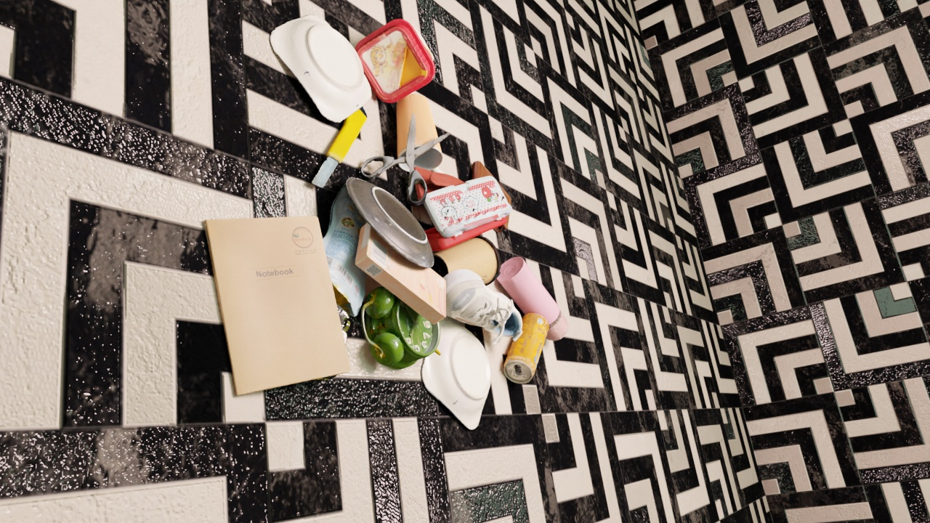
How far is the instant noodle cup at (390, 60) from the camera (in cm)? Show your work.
Edge pixels: (376, 29), (413, 92)
True size across the view ≈ 12.6 cm
Size in the image = √((413 - 376)² + (92 - 29)²) = 73 px
Focal length ≈ 670 px
Depth = focal length × true size / size in the image = 670 × 12.6 / 73 = 115.6 cm
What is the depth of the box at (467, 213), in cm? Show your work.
Edge pixels: (426, 236), (510, 205)
True size across the view ≈ 15.5 cm
Size in the image = √((510 - 426)² + (236 - 205)²) = 90 px
Depth = focal length × true size / size in the image = 670 × 15.5 / 90 = 115.4 cm
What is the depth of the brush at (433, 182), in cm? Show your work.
Edge pixels: (410, 203), (459, 178)
True size across the view ≈ 9.6 cm
Size in the image = √((459 - 410)² + (203 - 178)²) = 55 px
Depth = focal length × true size / size in the image = 670 × 9.6 / 55 = 116.9 cm
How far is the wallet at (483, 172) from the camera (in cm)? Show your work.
Edge pixels: (474, 161), (507, 228)
True size across the view ≈ 15.3 cm
Size in the image = √((507 - 474)² + (228 - 161)²) = 75 px
Depth = focal length × true size / size in the image = 670 × 15.3 / 75 = 136.7 cm
